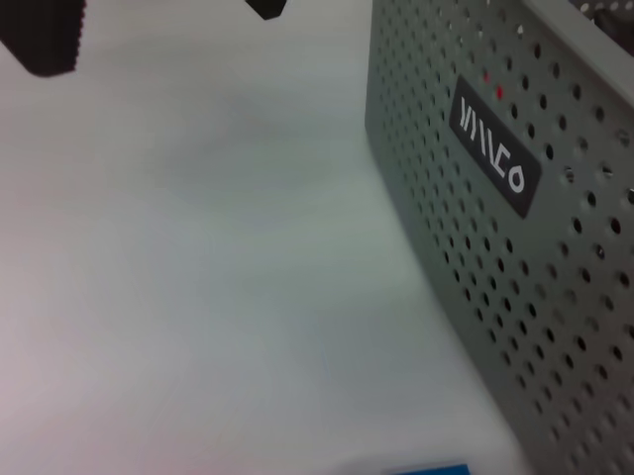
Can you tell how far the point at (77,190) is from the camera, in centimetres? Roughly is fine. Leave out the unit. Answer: 32
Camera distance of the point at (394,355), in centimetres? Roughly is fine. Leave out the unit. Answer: 26
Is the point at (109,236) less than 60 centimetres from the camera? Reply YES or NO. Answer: YES
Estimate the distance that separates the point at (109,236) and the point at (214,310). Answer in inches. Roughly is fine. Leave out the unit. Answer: 3
